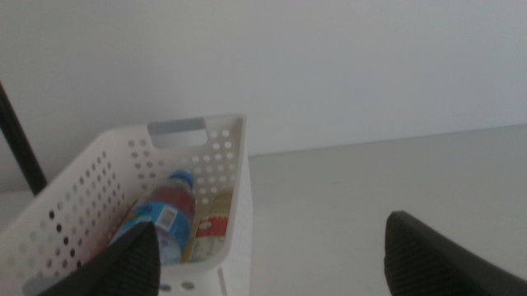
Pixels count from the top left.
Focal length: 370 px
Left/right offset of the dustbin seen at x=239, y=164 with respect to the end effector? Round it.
3 centimeters left
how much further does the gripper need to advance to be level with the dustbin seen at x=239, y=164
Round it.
roughly 24 centimeters
